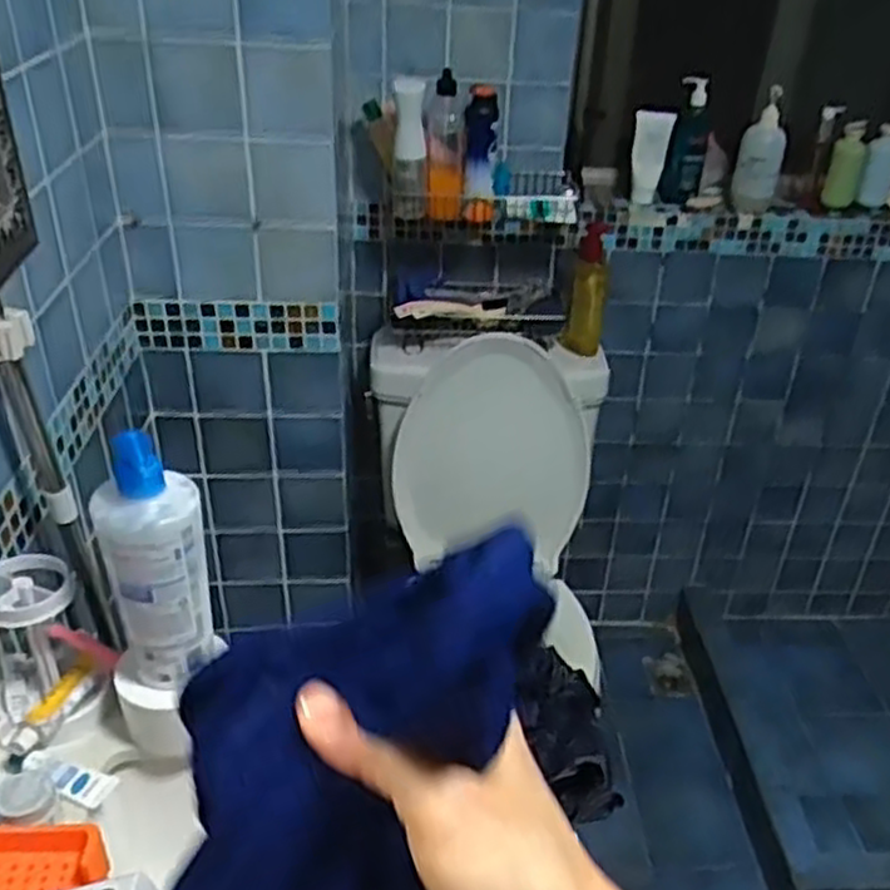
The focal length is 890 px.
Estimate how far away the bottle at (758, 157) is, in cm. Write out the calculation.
Edges: (779, 84), (746, 214)
Physical size: about 23.1 cm
Size in the image = sqrt((779 - 746)^2 + (214 - 84)^2) = 134 px
Depth = focal length * physical size / size in the image = 890 * 23.1 / 134 = 153.4 cm
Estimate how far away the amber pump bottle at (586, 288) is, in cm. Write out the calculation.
Edges: (595, 220), (577, 355)
Physical size: about 24.2 cm
Size in the image = sqrt((595 - 577)^2 + (355 - 220)^2) = 136 px
Depth = focal length * physical size / size in the image = 890 * 24.2 / 136 = 158.4 cm
